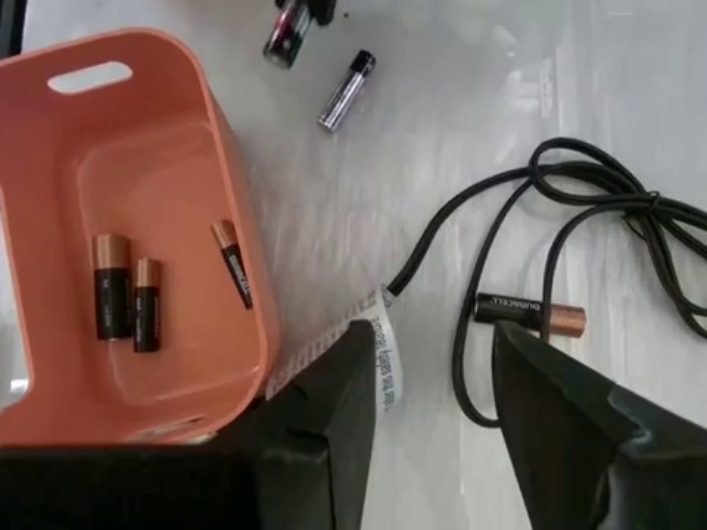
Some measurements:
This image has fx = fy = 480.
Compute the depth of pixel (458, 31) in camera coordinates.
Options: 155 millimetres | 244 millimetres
244 millimetres
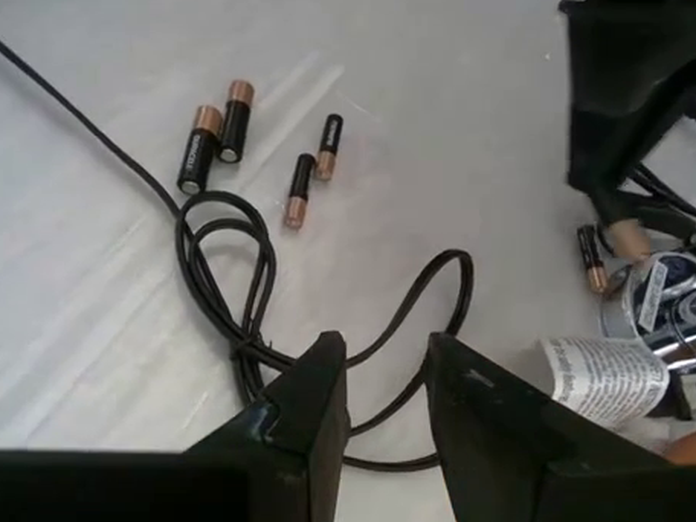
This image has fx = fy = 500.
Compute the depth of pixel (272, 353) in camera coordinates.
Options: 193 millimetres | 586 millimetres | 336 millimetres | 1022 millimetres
193 millimetres
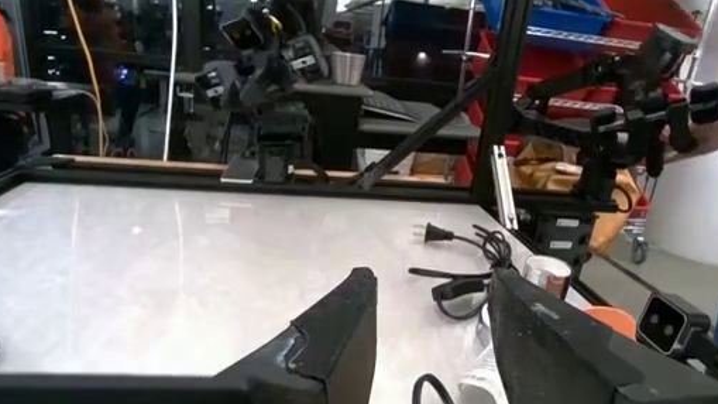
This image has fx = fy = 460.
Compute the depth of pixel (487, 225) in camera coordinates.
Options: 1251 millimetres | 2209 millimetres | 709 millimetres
709 millimetres
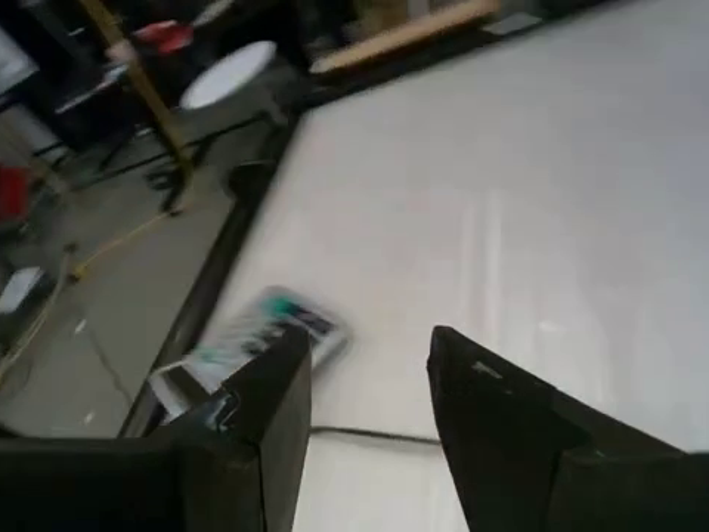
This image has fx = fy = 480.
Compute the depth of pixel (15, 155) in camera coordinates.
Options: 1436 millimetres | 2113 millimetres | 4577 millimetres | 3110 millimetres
3110 millimetres
